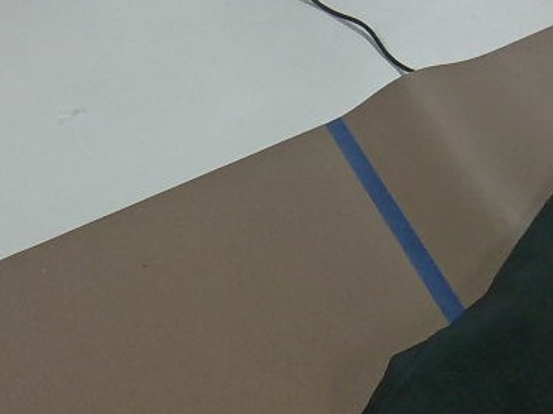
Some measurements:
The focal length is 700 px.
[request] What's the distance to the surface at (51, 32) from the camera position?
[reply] About 652 mm.
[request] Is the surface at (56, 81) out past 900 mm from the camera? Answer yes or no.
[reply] No.
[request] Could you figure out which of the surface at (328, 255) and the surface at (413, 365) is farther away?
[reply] The surface at (328, 255).
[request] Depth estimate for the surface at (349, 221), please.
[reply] About 367 mm.
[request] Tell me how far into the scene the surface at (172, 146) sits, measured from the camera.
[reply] About 553 mm.
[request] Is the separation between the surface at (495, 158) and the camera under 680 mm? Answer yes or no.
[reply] Yes.
